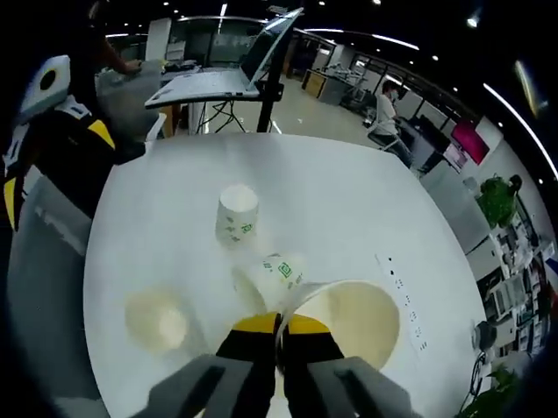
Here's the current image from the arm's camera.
**Question:** distance camera the spot at pixel (339, 71)
(a) 7 feet
(b) 4 feet
(c) 12 feet
(d) 20 feet
**Answer:** c

**Question:** Depth of the spot at pixel (338, 138) from the viewer?
(a) 2 feet
(b) 18 feet
(c) 8 feet
(d) 4 feet
**Answer:** c

**Question:** Distance of the held cup at (354, 318) relative to the spot at pixel (425, 155)?
(a) 25 feet
(b) 12 feet
(c) 6 feet
(d) 52 feet
**Answer:** b

**Question:** Tell me the distance from the viewpoint to the spot at pixel (325, 146).
(a) 4 feet
(b) 2 feet
**Answer:** b

**Question:** What is the distance between the camera and the spot at pixel (417, 166)?
(a) 9 feet
(b) 5 feet
**Answer:** a

**Question:** Can you estimate how far the spot at pixel (338, 138) is from the spot at pixel (339, 71)?
(a) 9 feet
(b) 5 feet
(c) 16 feet
**Answer:** a

**Question:** distance from the spot at pixel (415, 187) to the spot at pixel (417, 166)?
(a) 10 feet
(b) 5 feet
**Answer:** a

